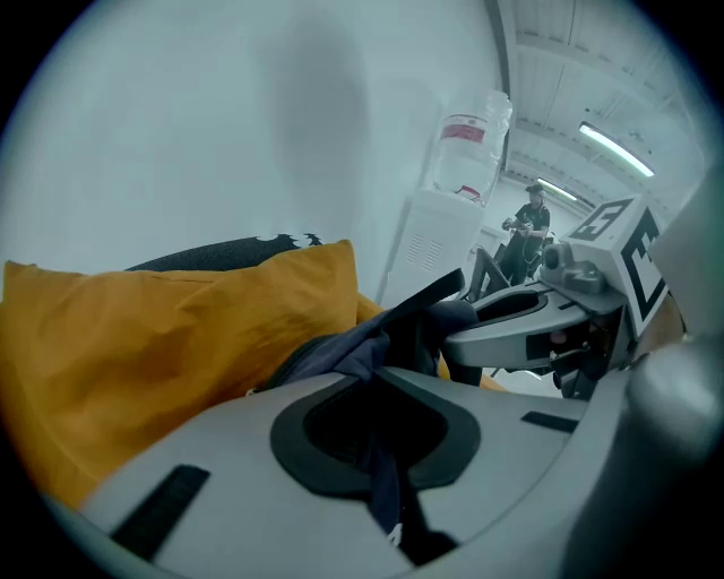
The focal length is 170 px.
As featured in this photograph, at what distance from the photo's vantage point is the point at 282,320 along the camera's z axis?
184mm

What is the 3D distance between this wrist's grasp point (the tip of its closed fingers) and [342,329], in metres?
0.161

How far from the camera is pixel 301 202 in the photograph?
34.8 centimetres

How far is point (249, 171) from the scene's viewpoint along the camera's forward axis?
0.236 meters

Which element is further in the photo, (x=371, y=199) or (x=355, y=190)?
(x=371, y=199)

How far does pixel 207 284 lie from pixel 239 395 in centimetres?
12.4

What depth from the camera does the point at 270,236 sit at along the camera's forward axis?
31.5 cm

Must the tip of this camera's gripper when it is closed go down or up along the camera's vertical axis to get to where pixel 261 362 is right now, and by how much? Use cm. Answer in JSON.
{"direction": "down", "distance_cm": 2.8}

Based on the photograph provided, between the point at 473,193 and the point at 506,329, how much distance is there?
0.666 meters

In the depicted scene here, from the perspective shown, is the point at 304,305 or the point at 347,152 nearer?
the point at 304,305

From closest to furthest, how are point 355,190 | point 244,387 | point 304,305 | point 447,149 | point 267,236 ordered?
point 244,387
point 304,305
point 267,236
point 355,190
point 447,149

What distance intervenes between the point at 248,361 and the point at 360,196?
0.480 meters

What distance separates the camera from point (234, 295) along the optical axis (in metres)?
0.161

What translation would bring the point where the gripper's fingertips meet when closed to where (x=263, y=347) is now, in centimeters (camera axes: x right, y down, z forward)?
(-11.5, 1.2, 5.1)

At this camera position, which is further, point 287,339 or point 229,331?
point 287,339

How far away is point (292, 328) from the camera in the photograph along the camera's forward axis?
0.633 ft

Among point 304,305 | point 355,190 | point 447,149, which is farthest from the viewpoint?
point 447,149

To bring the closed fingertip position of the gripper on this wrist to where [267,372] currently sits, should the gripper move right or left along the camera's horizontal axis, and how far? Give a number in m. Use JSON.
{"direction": "left", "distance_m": 0.114}

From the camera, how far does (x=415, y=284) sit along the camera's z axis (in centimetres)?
71.5

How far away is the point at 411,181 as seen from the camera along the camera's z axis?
2.004ft

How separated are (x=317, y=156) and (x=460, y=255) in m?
0.546

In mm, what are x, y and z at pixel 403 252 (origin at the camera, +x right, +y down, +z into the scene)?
(168, -142, 710)

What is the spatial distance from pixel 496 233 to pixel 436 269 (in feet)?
3.494

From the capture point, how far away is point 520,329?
88mm

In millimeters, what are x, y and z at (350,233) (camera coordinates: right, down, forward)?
(-42, -162, 512)

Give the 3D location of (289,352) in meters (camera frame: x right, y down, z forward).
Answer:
(-0.089, 0.079, 0.186)

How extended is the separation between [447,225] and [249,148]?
0.612m
